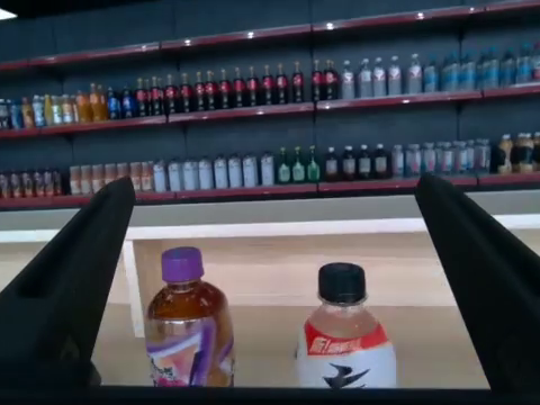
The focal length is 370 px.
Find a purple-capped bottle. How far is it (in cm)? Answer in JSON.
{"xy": [187, 326], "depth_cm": 21.7}
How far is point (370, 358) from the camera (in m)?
0.190
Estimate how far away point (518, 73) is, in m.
1.662
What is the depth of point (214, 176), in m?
2.082
